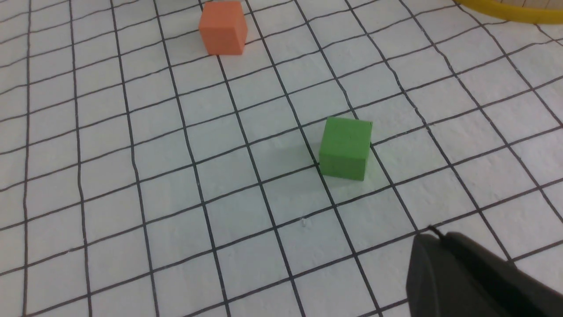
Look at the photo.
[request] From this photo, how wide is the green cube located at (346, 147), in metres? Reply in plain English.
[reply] Around 0.035 metres across.
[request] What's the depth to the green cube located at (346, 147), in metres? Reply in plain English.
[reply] 0.284 metres or so.
